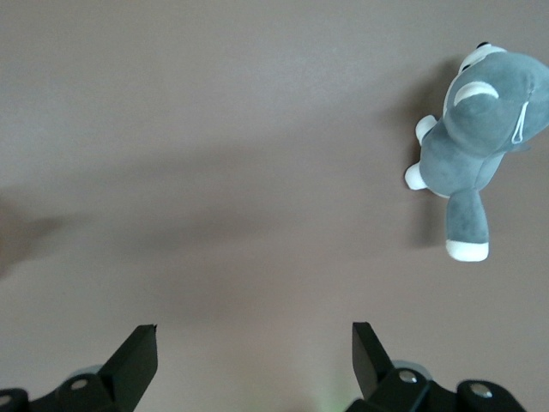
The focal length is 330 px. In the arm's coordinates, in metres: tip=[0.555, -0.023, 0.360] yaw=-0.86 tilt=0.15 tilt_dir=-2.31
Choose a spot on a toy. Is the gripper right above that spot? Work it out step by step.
Toy: pixel (496, 102)
Spot straight below the gripper: (262, 183)
Gap right in the picture ~ 0.253 m
Gap up in the picture ~ 0.113 m
Picture right, in the arm's axes = (cos(yaw), sin(yaw)) = (cos(-0.86), sin(-0.86)) = (0.652, -0.758)
Picture up, in the arm's axes = (-sin(yaw), cos(yaw)) = (0.758, 0.652)
Move = gap right * picture right + gap up * picture up = 0.253 * (0.652, -0.758) + 0.113 * (0.758, 0.652) = (0.251, -0.118) m
Target = tip + move = (0.555, -0.023) + (0.251, -0.118) = (0.806, -0.141) m
Length of the move = sqrt(0.251**2 + (-0.118)**2) = 0.277 m
Lined up (within 0.02 m)? 0.277 >= 0.02, so no
